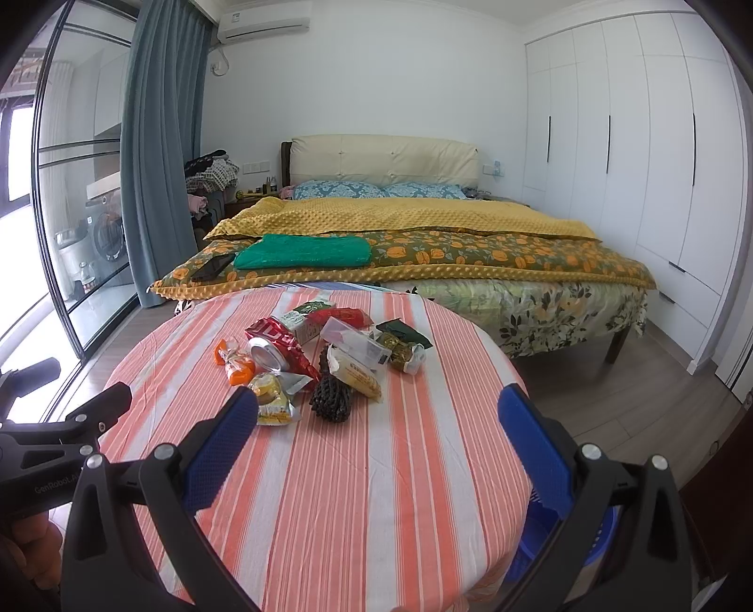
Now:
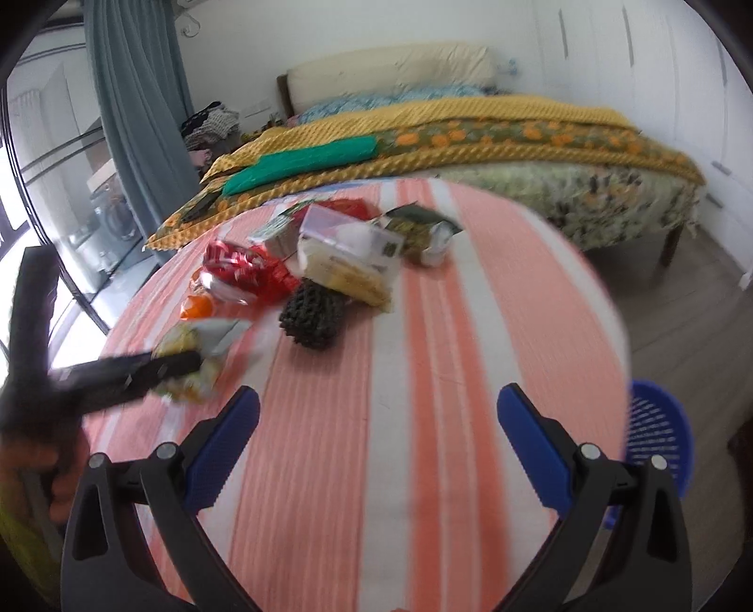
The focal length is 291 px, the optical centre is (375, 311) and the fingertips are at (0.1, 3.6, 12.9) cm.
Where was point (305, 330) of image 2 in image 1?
[330, 410]
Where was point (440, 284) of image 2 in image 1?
[414, 386]
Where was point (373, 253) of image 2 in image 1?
[369, 359]
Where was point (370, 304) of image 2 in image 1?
[367, 396]
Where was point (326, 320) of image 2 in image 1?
[344, 405]
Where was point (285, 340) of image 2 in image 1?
[306, 410]
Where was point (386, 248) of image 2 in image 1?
[381, 359]
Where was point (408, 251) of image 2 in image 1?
[394, 361]
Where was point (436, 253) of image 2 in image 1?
[414, 366]
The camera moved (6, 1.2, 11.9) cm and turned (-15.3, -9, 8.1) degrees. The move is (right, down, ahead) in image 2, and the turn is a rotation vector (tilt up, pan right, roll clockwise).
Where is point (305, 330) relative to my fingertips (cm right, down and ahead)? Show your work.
In image 1: (330, 410)
Lens distortion: small
Without the rotation = (330, 410) rotated by (15.3, 9, -8.1) degrees = (385, 330)
Disparity in x = 385 - 305 = 80 px
Pixels from centre = 385 - 375 = 10 px
Depth = (focal length * move right - pixels from centre * move ahead) / disparity = (291 * 6 - 10 * 11.9) / 80 = (1746 - 119) / 80 = 1627 / 80 = 20.3 cm
Right of the camera = (x - centre x) * depth / focal length = (305 - 375) * 20.3 / 291 = -4.9 cm
Down from the camera = (y - centre y) * depth / focal length = (330 - 311) * 20.3 / 291 = 1.3 cm
From the fingertips = (right, down, depth) - fingertips = (-4.9, 1.3, 20.3) - (0.1, 3.6, 12.9) = (-5.0, -2.3, 7.4) cm
Between the fingers? no
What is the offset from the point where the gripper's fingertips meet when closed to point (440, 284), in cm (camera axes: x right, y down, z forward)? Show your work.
In image 1: (414, 386)
Lens distortion: small
Without the rotation = (414, 386) rotated by (15.3, 9, -8.1) degrees = (465, 299)
Disparity in x = 465 - 440 = 25 px
Pixels from centre = 465 - 375 = 90 px
Depth = (focal length * move right - pixels from centre * move ahead) / disparity = (291 * 6 - 90 * 11.9) / 25 = (1746 - 1071) / 25 = 675 / 25 = 27.0 cm
Right of the camera = (x - centre x) * depth / focal length = (440 - 375) * 27.0 / 291 = 6.0 cm
Down from the camera = (y - centre y) * depth / focal length = (284 - 311) * 27.0 / 291 = -2.5 cm
From the fingertips = (right, down, depth) - fingertips = (6.0, -2.5, 27.0) - (0.1, 3.6, 12.9) = (5.9, -6.1, 14.1) cm
Between the fingers? no
